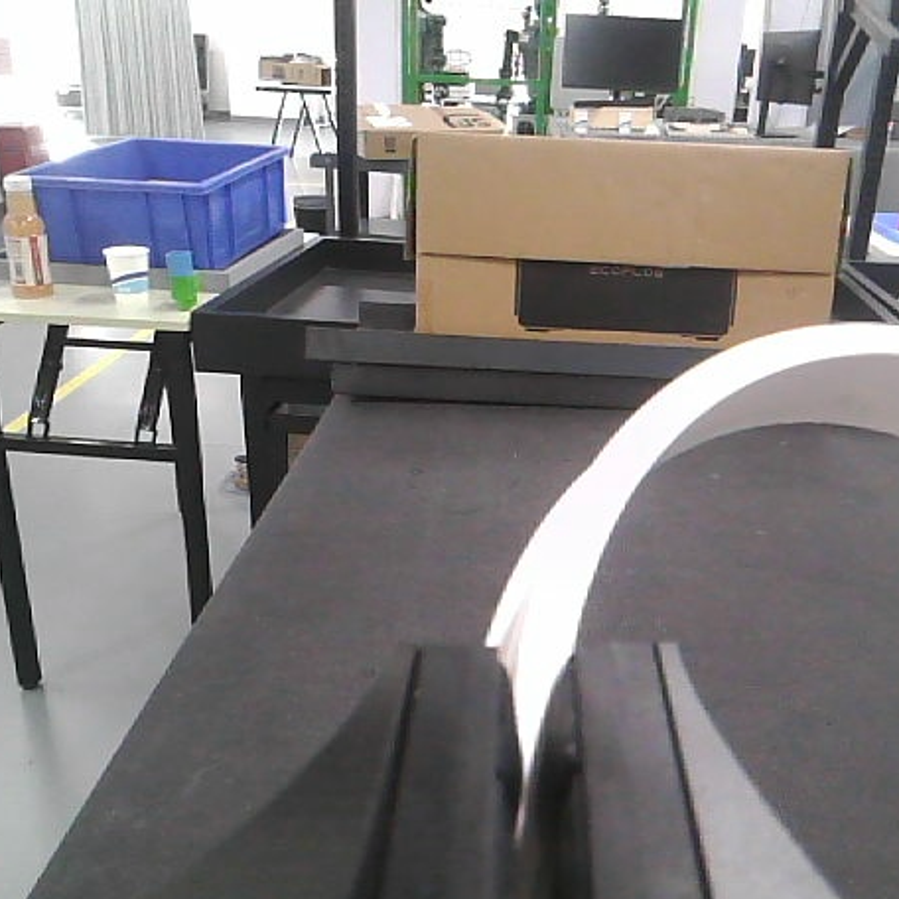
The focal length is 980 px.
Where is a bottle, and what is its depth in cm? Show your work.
Pixel: (28, 237)
Opposite edges: (19, 173), (31, 297)
Size in pixels = √((31 − 19)² + (297 − 173)²) = 125 px
True size ≈ 19.8 cm
Distance from the camera = focal length × true size ÷ size in pixels = 980 × 19.8 ÷ 125 = 155.2 cm
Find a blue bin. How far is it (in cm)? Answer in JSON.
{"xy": [156, 198], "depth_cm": 166.3}
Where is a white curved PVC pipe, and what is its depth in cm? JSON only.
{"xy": [836, 385], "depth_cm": 16.9}
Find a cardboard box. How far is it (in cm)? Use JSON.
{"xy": [629, 237], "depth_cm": 106.8}
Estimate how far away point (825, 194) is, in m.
1.047
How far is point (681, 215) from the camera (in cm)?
105.9
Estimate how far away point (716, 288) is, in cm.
108.3
